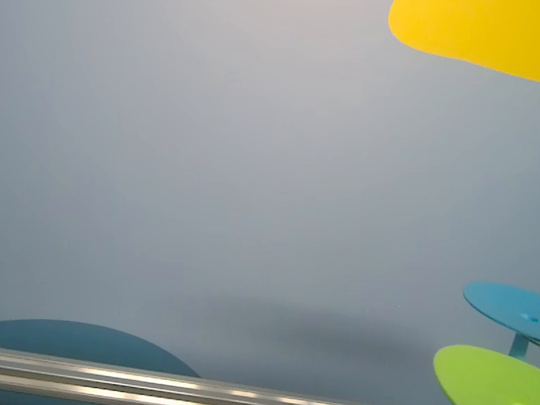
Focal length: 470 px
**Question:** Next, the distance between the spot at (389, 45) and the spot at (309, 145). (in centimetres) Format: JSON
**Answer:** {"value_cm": 12.5}

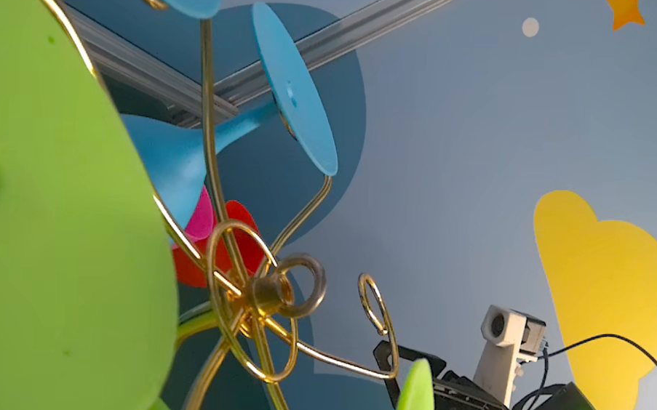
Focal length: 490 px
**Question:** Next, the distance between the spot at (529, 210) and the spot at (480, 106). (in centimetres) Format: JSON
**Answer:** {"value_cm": 17.0}

